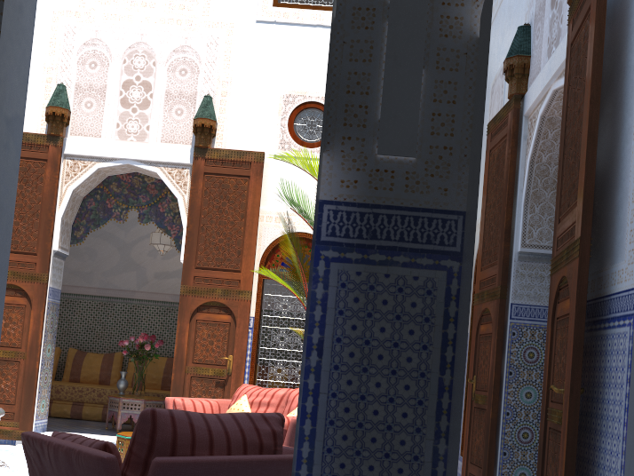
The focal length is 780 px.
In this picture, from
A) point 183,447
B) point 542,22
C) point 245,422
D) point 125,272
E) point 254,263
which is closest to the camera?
point 183,447

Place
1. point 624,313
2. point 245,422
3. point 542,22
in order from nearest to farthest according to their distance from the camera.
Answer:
point 245,422, point 624,313, point 542,22

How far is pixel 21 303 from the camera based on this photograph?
6263 millimetres

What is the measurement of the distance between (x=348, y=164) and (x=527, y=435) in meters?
3.15

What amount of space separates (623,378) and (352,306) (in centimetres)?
138

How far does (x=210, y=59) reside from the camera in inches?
261

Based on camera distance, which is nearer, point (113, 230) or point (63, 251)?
point (63, 251)

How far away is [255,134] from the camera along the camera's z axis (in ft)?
21.4

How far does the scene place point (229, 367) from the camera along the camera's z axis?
6137mm

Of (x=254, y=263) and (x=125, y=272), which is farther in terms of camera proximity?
(x=125, y=272)

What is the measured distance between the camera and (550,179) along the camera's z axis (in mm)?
4487

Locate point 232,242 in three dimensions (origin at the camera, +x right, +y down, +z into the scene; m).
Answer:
(-0.68, 0.04, 6.30)

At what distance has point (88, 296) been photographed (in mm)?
8658

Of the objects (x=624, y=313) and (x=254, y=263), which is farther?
(x=254, y=263)

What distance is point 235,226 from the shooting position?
632 centimetres

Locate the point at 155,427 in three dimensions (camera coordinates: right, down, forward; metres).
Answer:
(-0.47, 0.56, 2.24)

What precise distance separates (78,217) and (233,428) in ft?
15.5

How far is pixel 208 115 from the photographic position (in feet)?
21.1

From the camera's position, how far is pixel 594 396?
2850 mm

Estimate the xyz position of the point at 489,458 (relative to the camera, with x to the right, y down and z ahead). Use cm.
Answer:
(99, 125, 432)

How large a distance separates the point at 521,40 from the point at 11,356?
14.6 feet

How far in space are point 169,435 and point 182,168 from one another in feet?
14.5

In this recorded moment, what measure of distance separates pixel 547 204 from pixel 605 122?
1402 millimetres
